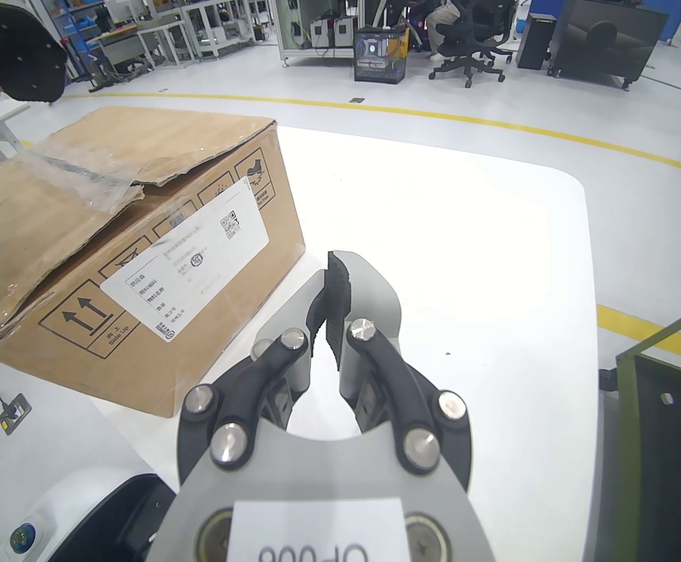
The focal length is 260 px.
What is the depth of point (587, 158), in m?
1.43
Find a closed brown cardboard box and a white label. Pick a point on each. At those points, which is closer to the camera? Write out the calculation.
Closed brown cardboard box: at (123, 234), depth ≈ 14.9 cm
White label: at (185, 266), depth ≈ 19.3 cm
Comparison: 14.9 < 19.3
Answer: closed brown cardboard box
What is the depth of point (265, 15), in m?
4.52
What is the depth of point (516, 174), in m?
0.39
